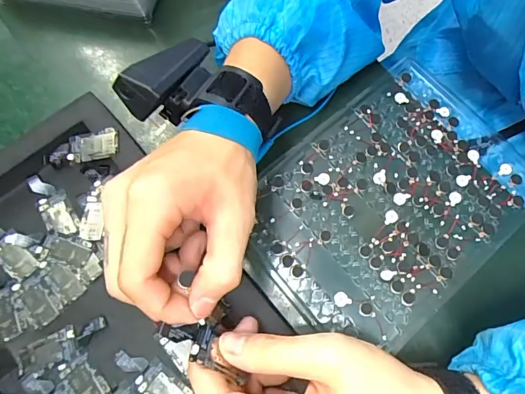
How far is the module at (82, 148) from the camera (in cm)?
30.8
